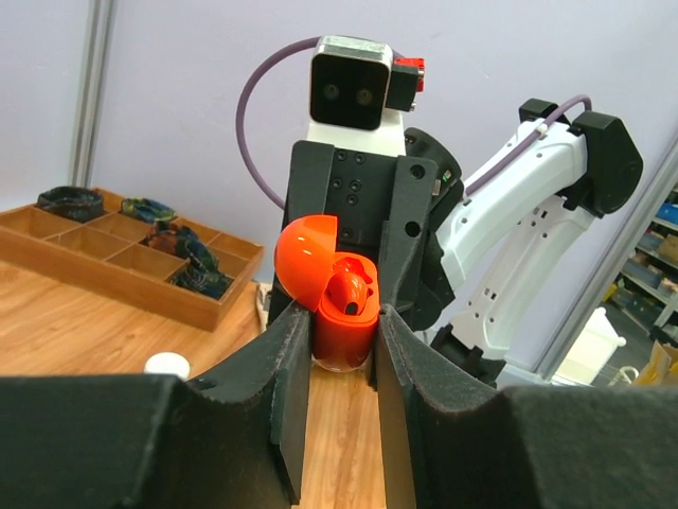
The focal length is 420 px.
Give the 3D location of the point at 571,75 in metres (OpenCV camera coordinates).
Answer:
(0.381, -0.307, 0.690)

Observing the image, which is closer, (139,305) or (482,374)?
(482,374)

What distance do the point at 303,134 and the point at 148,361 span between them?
1.593 feet

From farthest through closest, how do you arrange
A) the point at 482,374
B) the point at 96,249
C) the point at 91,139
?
the point at 91,139
the point at 96,249
the point at 482,374

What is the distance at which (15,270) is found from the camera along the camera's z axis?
1.834 ft

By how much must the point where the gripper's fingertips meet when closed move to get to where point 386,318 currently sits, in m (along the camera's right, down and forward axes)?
(0.013, -0.001, -0.027)

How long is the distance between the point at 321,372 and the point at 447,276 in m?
0.307

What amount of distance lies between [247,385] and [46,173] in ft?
2.997

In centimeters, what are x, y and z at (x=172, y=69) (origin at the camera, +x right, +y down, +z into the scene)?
(-32.6, -35.4, 77.0)

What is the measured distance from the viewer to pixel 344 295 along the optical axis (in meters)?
0.128

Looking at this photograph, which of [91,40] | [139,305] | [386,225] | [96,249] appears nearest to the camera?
[386,225]

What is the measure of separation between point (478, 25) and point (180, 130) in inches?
22.58

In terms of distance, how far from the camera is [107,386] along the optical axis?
3.3 cm

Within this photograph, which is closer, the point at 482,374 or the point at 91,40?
the point at 482,374

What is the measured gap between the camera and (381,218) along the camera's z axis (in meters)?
0.222

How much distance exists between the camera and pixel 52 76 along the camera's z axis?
28.02 inches

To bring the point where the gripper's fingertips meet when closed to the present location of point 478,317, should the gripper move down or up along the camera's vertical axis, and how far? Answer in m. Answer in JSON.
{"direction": "down", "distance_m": 0.051}

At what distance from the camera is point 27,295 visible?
0.523 metres

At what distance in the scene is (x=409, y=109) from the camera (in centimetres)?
23.0

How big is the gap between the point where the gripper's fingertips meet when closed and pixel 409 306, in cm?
8.1

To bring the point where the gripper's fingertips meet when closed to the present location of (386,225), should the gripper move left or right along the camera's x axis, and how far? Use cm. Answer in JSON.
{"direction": "right", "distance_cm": 2.1}

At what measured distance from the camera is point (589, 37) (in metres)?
0.671

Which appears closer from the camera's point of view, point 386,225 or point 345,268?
point 345,268

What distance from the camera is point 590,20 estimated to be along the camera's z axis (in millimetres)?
663

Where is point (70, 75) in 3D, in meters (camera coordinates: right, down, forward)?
(-0.502, -0.332, 0.745)

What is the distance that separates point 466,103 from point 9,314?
0.738 m

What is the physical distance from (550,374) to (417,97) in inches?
23.61
